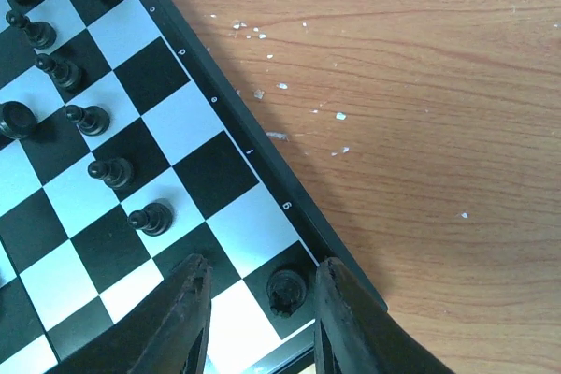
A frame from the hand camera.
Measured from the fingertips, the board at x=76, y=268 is 12.7 centimeters away.
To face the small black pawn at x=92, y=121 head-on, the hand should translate 8.6 centimeters left and 0.2 centimeters up.
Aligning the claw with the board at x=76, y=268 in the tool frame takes 9.3 centimeters left and 6.2 centimeters down.
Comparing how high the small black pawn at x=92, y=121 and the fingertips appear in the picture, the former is higher.
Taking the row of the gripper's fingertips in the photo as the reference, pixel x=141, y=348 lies below it.
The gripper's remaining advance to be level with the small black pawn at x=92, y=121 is 9.4 centimeters.
